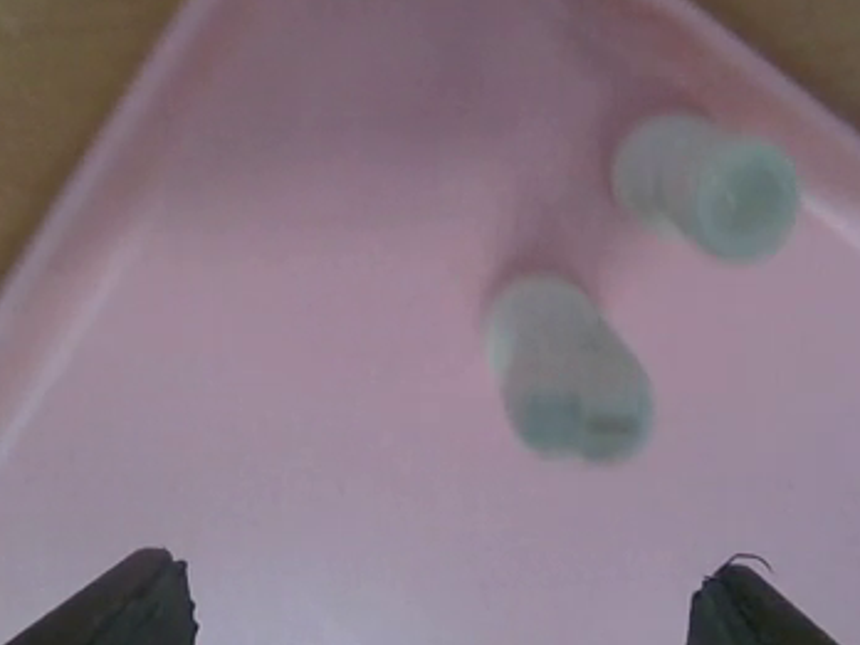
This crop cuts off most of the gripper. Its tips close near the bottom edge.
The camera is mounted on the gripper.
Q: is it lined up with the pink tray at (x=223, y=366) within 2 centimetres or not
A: no
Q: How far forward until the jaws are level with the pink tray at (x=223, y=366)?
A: 4.5 centimetres
